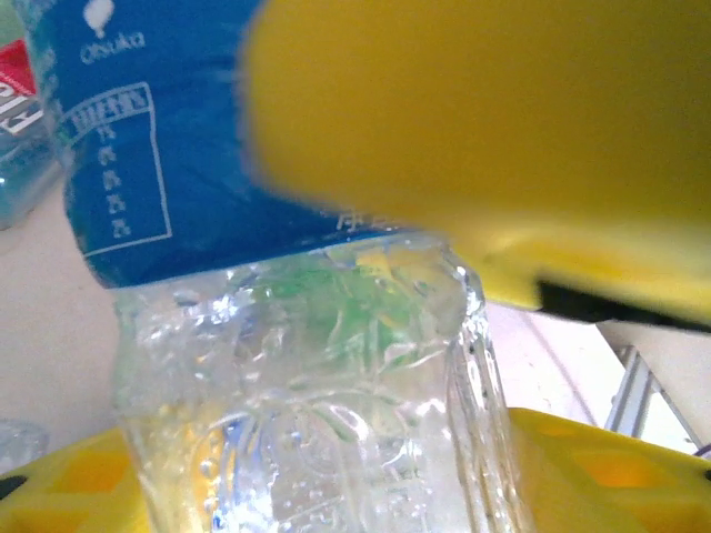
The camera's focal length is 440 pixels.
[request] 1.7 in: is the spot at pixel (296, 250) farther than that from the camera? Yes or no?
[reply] Yes.
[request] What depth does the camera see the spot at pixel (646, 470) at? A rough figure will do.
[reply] I'd estimate 3 in.
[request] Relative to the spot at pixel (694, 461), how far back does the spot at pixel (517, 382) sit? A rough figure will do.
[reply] 14 in, approximately.
